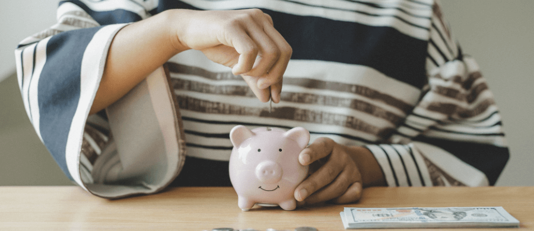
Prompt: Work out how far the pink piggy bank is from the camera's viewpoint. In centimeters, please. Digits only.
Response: 41.9

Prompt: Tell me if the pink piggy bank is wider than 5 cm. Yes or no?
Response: Yes

